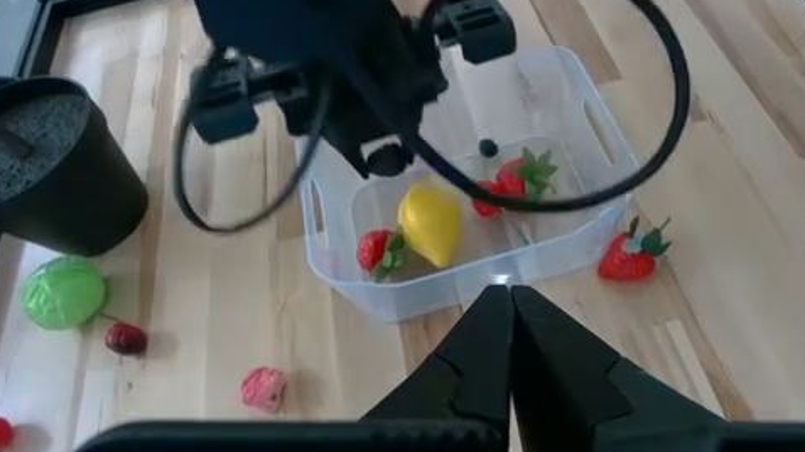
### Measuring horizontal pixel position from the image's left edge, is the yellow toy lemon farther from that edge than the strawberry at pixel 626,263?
No.

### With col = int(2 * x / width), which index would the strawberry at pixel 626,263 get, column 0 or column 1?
Column 1.

